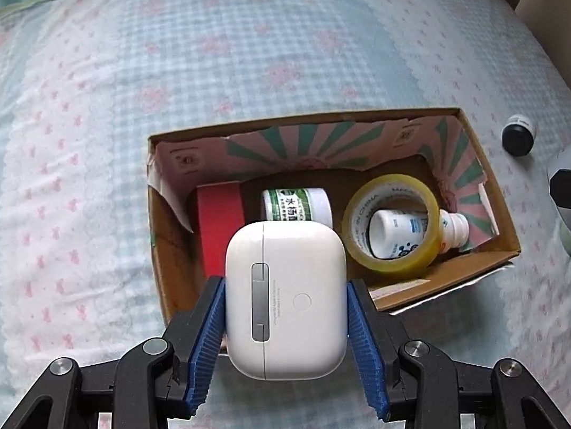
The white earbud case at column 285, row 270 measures four centimetres across.
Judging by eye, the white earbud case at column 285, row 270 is eleven centimetres from the camera.
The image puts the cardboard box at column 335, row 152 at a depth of thirty-three centimetres.
